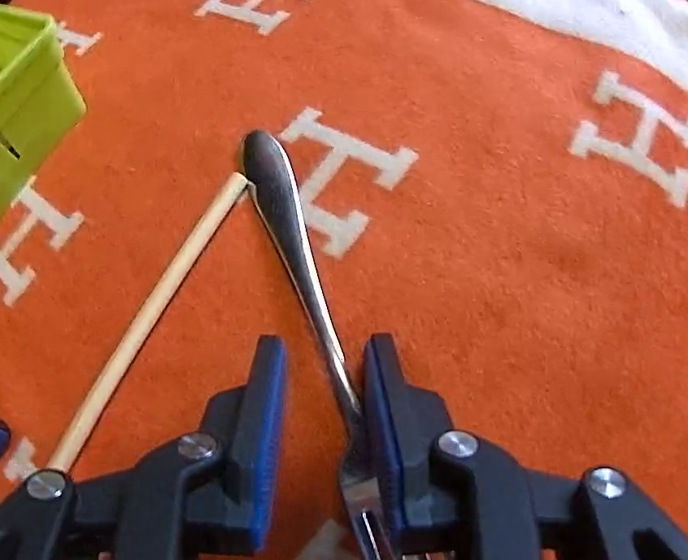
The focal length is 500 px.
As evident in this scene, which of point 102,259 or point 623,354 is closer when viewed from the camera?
point 623,354

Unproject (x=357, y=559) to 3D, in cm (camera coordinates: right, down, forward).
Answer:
(0.4, 7.1, 11.3)

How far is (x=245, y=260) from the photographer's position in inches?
5.88

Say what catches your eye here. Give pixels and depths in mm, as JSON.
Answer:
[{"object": "fork", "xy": [322, 312], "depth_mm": 138}]

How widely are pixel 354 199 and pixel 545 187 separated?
2.39 inches

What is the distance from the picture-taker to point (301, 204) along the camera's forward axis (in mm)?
154

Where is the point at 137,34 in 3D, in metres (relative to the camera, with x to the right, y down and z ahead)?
(-0.100, -0.116, 0.203)

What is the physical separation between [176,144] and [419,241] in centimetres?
9.5

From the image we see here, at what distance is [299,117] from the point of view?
16.8cm

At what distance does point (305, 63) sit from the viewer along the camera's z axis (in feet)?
0.586

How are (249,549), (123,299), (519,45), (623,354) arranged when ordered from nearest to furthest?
(249,549) < (623,354) < (123,299) < (519,45)

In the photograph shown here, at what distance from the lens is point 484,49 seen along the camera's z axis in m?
0.171

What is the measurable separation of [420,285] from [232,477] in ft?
0.261

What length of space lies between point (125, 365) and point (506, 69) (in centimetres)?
16.6

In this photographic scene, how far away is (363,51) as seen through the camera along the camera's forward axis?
0.584 feet

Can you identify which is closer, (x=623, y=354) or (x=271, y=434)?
(x=271, y=434)

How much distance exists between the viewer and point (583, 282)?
0.437 feet

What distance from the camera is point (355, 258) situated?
14.5 centimetres
